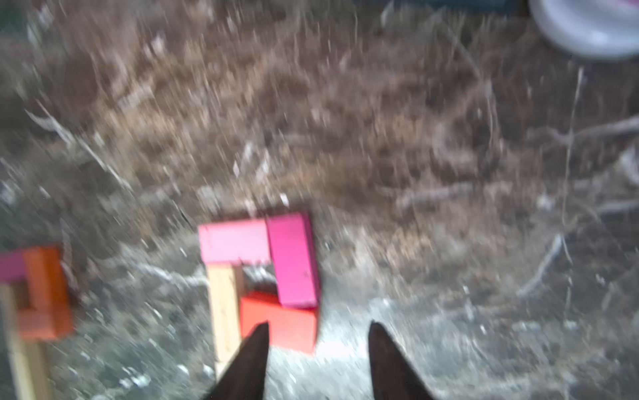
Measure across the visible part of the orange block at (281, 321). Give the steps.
Actual size ~ 6.1 cm
Opposite edges: (240, 312), (317, 329)
Size in the image = sqrt((317 - 240)**2 + (329 - 312)**2) = 79 px
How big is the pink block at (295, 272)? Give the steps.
Actual size ~ 6.4 cm
Opposite edges: (287, 215), (300, 307)
Size in the image = sqrt((300 - 287)**2 + (307 - 215)**2) = 93 px
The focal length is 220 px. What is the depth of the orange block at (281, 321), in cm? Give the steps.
Distance from the camera = focal length * actual size / size in the image = 220 * 6.1 / 79 = 17.0 cm
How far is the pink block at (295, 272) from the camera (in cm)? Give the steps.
Distance from the camera = focal length * actual size / size in the image = 220 * 6.4 / 93 = 15.1 cm
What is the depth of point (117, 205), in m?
0.225
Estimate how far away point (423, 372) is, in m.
0.157
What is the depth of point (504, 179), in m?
0.140
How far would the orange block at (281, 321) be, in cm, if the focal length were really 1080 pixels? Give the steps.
Distance from the camera = focal length * actual size / size in the image = 1080 * 6.1 / 79 = 83.4 cm
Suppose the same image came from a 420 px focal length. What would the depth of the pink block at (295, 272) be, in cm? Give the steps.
Distance from the camera = focal length * actual size / size in the image = 420 * 6.4 / 93 = 28.9 cm
